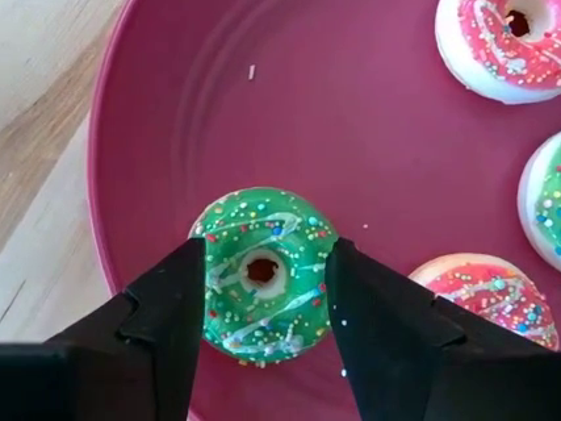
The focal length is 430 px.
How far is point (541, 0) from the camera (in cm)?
12.9
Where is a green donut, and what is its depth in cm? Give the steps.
Pixel: (271, 237)
Edge pixels: (258, 189), (280, 361)
Size in the image = sqrt((280 - 258)^2 + (361 - 189)^2) = 173 px
Real size ≈ 4.7 cm
Distance = focal length * real size / size in the image = 430 * 4.7 / 173 = 11.7 cm
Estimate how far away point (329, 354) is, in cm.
13.1
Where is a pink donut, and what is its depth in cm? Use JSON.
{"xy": [522, 15], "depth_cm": 13.3}
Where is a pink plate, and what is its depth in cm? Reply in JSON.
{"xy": [352, 126], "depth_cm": 13.8}
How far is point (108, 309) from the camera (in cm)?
6.8
